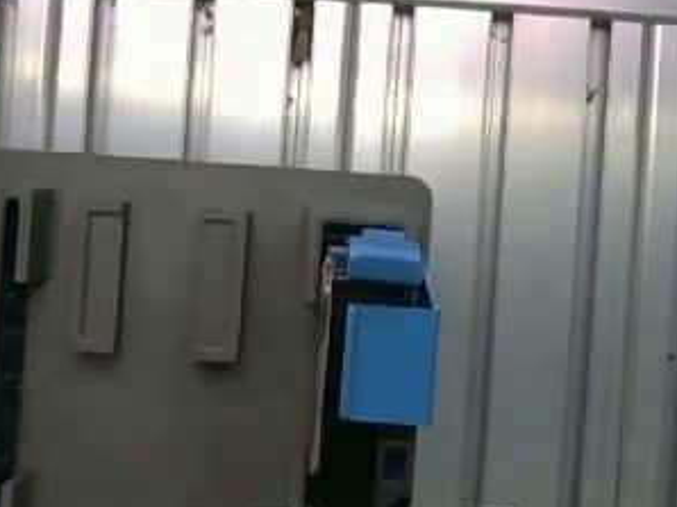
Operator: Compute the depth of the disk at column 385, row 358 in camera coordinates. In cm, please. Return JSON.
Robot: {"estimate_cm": 20.4}
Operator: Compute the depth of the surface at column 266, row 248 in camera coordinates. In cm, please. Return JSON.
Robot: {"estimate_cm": 35.2}
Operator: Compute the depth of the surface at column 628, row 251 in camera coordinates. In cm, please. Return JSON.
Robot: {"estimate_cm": 36.6}
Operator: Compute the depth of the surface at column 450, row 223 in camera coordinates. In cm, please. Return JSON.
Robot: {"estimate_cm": 36.3}
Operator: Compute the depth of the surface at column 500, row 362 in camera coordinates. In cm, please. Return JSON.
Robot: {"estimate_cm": 36.7}
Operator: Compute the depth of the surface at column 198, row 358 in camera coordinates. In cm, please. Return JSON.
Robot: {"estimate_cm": 34.6}
